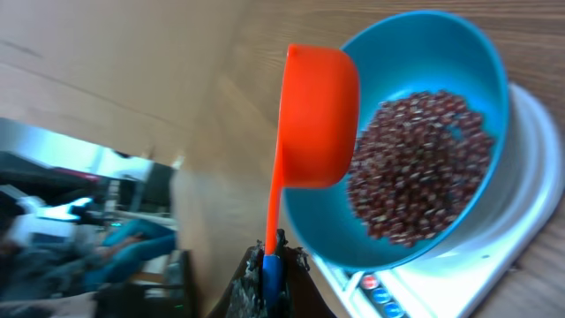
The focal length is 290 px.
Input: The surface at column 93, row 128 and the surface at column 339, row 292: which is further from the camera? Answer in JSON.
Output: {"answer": "surface at column 93, row 128"}
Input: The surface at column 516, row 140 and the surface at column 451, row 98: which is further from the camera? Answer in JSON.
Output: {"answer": "surface at column 451, row 98"}
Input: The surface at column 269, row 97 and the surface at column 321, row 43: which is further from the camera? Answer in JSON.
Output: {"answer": "surface at column 269, row 97"}
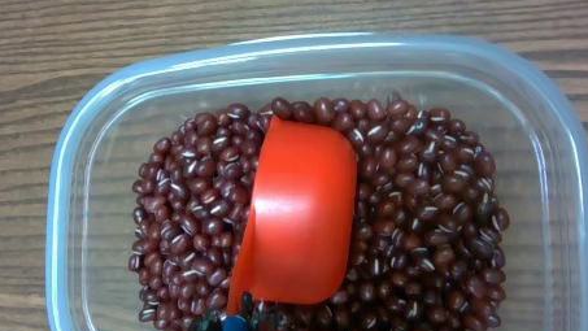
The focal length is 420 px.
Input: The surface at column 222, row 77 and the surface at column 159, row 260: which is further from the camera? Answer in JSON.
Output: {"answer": "surface at column 159, row 260"}
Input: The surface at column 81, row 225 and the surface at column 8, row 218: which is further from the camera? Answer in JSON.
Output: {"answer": "surface at column 8, row 218"}
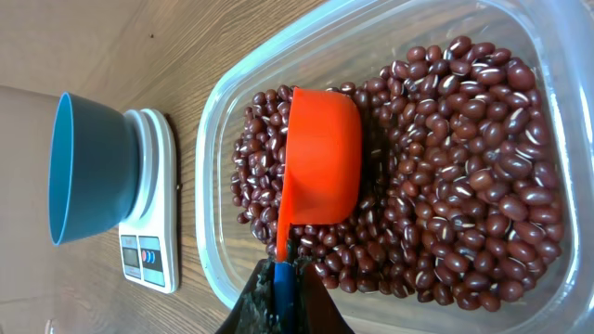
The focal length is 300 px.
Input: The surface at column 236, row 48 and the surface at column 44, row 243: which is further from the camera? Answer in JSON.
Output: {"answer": "surface at column 44, row 243"}
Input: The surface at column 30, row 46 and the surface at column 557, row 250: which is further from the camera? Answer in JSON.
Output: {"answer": "surface at column 30, row 46"}
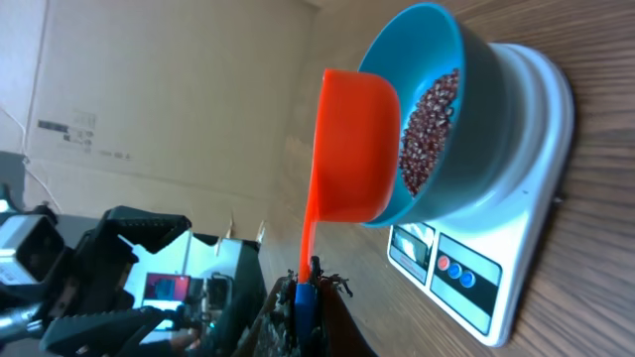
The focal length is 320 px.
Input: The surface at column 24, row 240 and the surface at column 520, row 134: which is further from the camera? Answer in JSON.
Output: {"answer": "surface at column 24, row 240"}
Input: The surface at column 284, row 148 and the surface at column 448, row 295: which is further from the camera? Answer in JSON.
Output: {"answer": "surface at column 284, row 148"}
